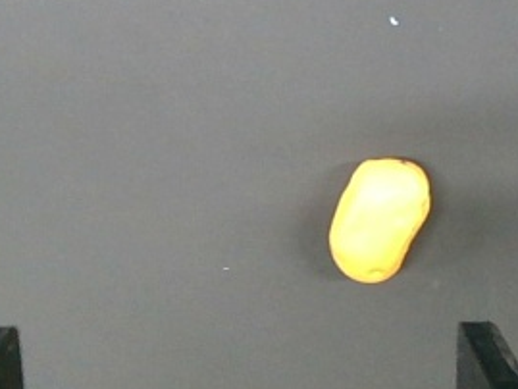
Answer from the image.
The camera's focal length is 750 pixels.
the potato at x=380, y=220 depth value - 528mm
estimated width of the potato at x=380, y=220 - 60mm
